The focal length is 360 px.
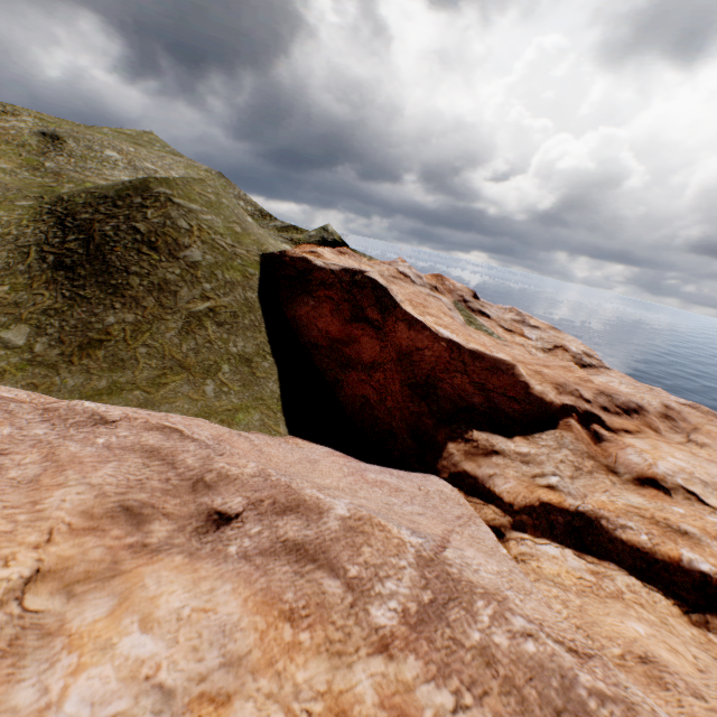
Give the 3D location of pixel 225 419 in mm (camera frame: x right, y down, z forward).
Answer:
(-7285, 3350, 19672)

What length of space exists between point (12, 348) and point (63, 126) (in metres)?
55.0

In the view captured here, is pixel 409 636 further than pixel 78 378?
No

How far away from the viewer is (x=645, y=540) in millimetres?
17328

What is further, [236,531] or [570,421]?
[570,421]

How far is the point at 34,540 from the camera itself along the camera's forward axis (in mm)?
10367

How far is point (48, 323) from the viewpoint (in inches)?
759

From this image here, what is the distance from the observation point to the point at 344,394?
82.7 ft

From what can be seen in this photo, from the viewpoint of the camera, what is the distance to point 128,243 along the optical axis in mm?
23828

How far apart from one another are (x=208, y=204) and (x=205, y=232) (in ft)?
14.1

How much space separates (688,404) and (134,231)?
46334 millimetres

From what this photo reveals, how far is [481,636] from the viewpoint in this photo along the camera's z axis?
10.0 meters

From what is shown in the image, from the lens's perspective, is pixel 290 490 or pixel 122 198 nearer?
pixel 290 490

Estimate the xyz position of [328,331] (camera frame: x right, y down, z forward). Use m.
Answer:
(-2.15, -1.99, 25.97)

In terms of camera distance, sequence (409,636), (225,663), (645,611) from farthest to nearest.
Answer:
(645,611) > (409,636) > (225,663)

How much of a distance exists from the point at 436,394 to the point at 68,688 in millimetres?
21029

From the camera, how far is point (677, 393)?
73.3 meters

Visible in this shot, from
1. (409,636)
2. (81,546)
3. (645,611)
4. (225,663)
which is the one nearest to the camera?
(225,663)

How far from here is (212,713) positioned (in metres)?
8.20

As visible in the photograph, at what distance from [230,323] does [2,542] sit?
15.9 m

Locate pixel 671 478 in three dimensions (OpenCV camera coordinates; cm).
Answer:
(1975, 760, 2261)

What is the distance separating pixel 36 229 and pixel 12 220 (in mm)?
2383

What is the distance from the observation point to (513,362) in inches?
992
